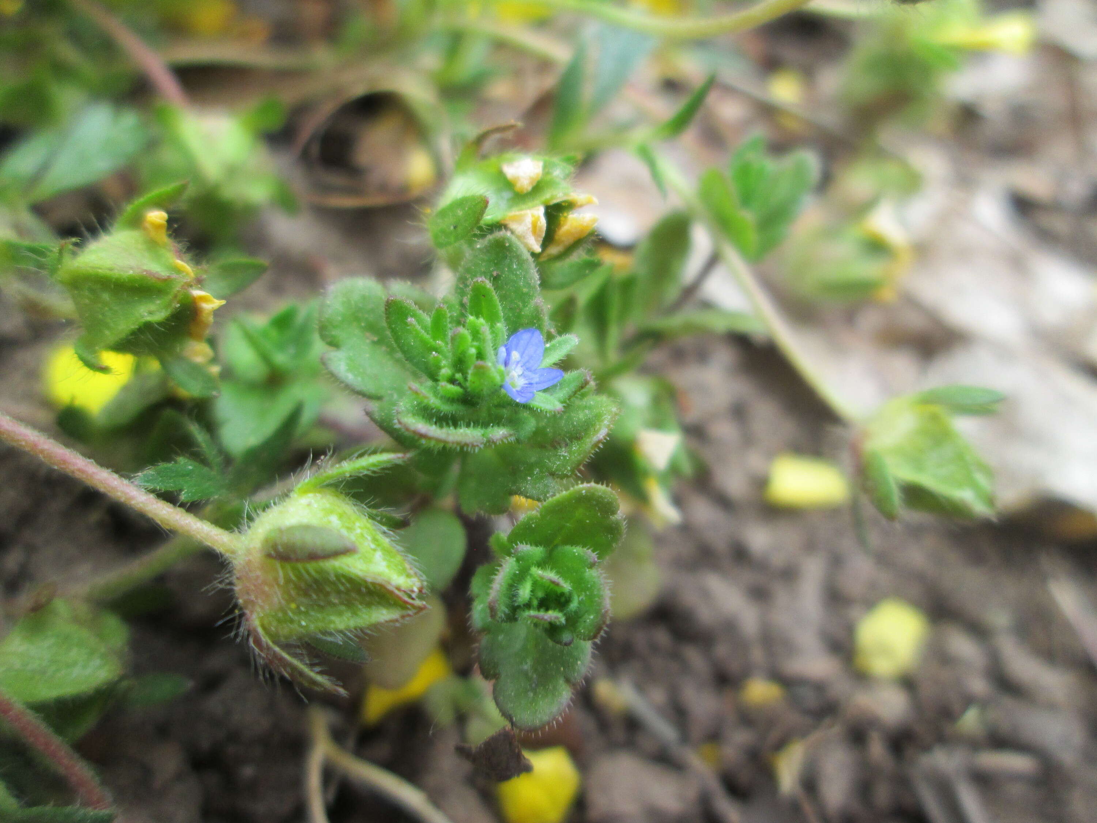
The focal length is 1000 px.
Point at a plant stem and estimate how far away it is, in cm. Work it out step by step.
Position in the image: (756, 294)
Edge pixels: (657, 154), (848, 421)
Span in pixels = sqrt((848 - 657)**2 + (421 - 154)**2) = 328 px
Physical span ~ 2.1 cm
Distance = focal length * physical span / span in pixels = 1000 * 2.1 / 328 = 6.4 cm
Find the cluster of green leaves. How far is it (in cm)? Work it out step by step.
Position in the image: (467, 378)
Edge pixels: (345, 281), (575, 470)
Span in pixels = sqrt((575 - 345)**2 + (470 - 281)**2) = 298 px
Physical span ~ 1.4 cm
Distance = focal length * physical span / span in pixels = 1000 * 1.4 / 298 = 4.7 cm
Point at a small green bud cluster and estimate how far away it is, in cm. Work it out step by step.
Position in the image: (546, 602)
Edge pixels: (511, 721), (579, 486)
Span in pixels = sqrt((579 - 511)**2 + (721 - 486)**2) = 245 px
Physical span ~ 1.1 cm
Distance = focal length * physical span / span in pixels = 1000 * 1.1 / 245 = 4.5 cm
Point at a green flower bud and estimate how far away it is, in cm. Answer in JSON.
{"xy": [320, 581], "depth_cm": 4.3}
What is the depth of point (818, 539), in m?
0.072
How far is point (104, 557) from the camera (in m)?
0.056
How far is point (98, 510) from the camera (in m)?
0.056
